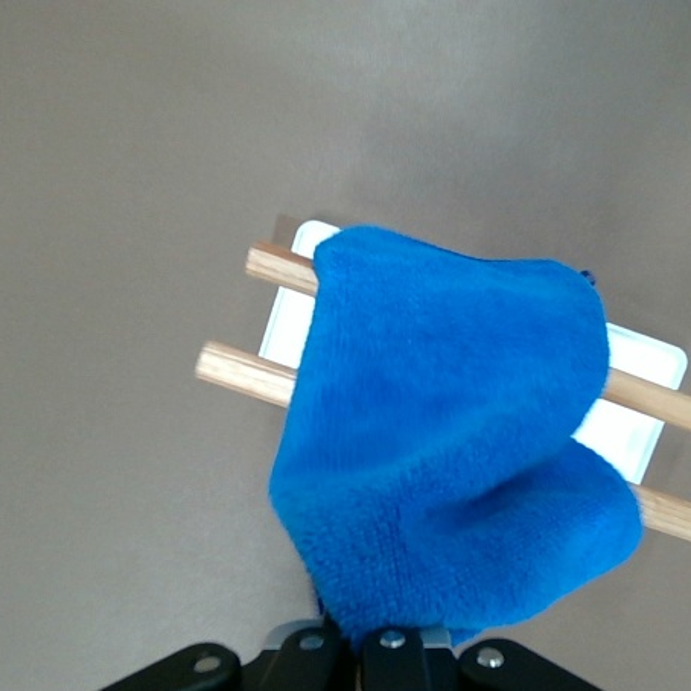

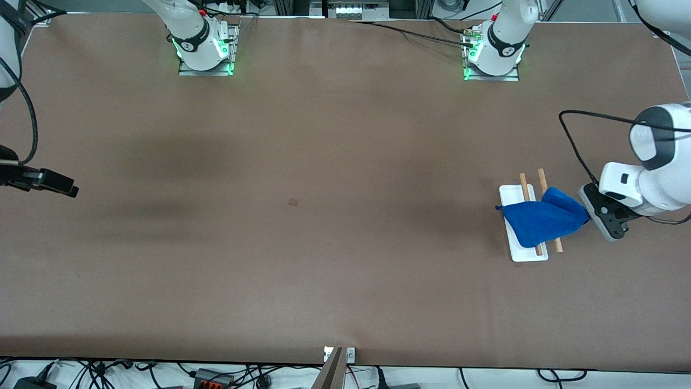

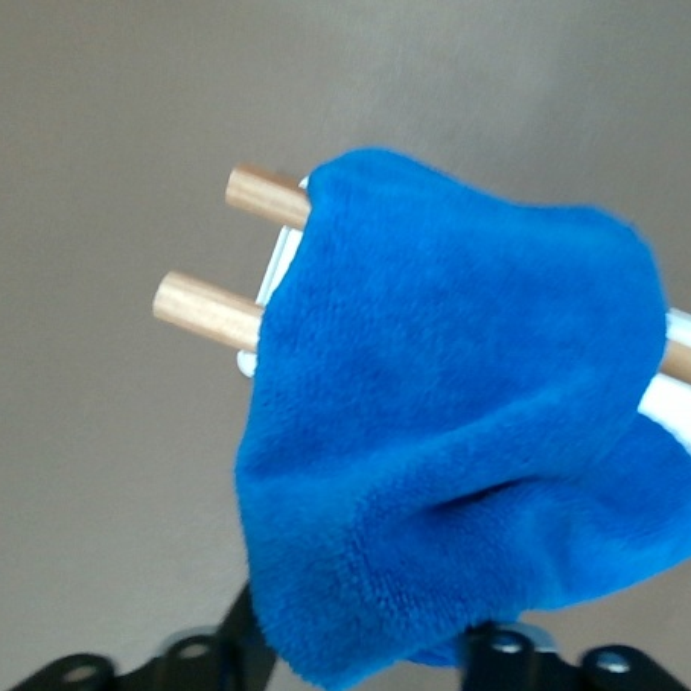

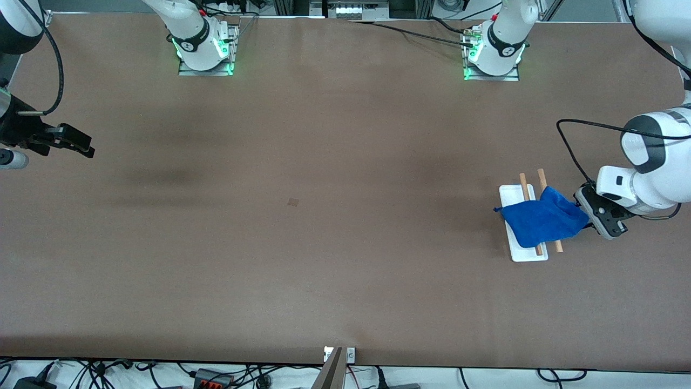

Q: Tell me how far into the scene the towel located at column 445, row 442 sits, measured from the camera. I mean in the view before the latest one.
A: 133 millimeters
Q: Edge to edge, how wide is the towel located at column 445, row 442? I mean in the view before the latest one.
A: 111 millimeters
